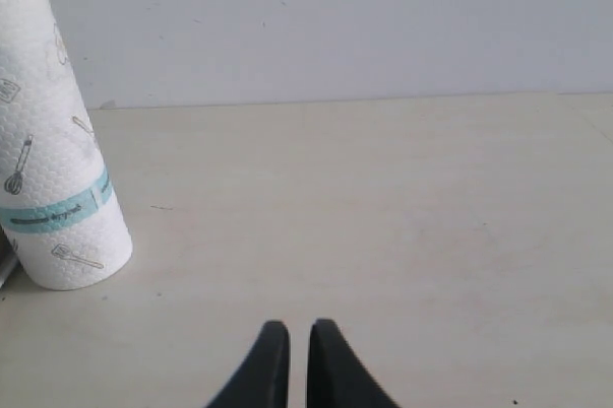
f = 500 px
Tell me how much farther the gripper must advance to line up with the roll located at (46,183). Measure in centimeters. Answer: 22.0 cm
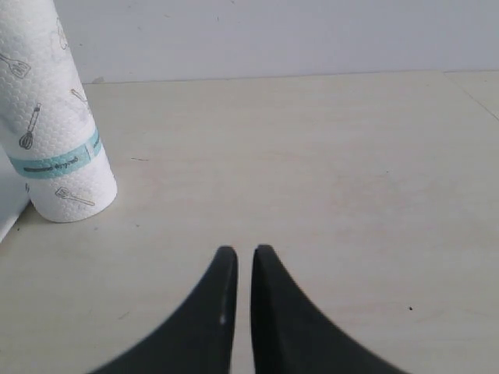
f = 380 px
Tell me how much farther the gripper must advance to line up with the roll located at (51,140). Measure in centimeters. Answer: 22.0 cm
